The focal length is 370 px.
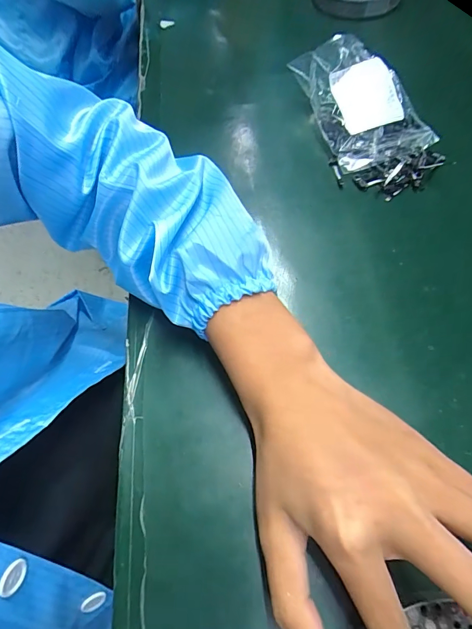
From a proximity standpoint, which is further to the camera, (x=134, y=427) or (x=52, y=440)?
(x=52, y=440)

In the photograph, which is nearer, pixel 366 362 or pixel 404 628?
pixel 404 628

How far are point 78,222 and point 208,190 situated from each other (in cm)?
9.4

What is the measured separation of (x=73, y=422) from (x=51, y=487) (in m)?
0.049

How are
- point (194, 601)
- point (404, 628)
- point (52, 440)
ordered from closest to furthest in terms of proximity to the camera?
point (404, 628), point (194, 601), point (52, 440)

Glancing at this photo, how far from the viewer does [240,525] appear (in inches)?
8.37

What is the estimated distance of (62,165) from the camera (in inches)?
9.17

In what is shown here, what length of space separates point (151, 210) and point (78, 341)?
0.692 ft

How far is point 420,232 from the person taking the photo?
1.010 feet

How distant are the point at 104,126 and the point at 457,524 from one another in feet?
0.974

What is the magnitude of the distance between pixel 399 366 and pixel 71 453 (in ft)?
0.854

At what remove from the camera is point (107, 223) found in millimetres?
261

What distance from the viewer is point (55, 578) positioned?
26.6 centimetres

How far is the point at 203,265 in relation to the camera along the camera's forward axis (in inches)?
8.94

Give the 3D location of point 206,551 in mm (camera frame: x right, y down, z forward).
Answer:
(-16, 132, 208)

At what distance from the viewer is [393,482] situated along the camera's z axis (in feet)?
0.533

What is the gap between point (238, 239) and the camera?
0.760ft

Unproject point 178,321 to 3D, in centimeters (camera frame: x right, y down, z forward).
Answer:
(-3.7, 0.5, 24.2)

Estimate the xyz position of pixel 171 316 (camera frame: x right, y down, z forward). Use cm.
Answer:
(-4.2, 0.2, 24.0)

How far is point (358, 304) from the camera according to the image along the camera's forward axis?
276 millimetres

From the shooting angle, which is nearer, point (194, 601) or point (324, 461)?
point (324, 461)

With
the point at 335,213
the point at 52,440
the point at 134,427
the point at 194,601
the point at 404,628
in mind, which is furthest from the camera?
the point at 335,213

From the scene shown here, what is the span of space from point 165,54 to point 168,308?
16.25 inches
